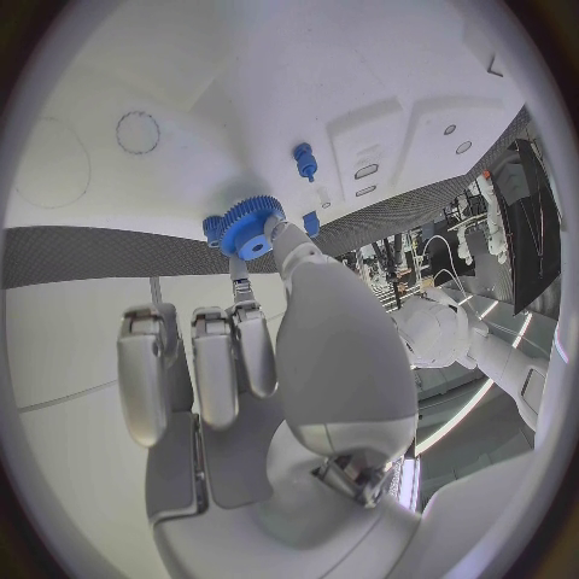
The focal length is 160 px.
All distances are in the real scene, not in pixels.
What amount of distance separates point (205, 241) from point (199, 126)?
5.70 inches

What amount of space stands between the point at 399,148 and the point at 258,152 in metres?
0.122

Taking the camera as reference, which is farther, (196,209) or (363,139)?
(196,209)

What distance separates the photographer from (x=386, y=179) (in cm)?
14.8

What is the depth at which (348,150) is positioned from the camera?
0.329ft

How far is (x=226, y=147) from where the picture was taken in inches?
3.20

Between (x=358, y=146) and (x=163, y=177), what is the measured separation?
0.139 metres

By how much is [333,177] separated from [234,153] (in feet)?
0.316

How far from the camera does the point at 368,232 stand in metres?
0.387

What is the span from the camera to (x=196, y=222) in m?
0.144

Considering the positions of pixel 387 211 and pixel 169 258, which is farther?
pixel 387 211

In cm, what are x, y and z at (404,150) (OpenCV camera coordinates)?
(10.9, -10.1, 10.2)

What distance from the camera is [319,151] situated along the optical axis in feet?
0.343

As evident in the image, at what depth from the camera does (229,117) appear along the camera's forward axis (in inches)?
2.52

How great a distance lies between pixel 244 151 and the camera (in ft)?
0.292

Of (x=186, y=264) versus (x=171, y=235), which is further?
(x=186, y=264)

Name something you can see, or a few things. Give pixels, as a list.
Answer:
- board (181, 85)
- gear (250, 228)

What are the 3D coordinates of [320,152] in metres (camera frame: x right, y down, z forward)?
(0.028, -0.084, 0.106)
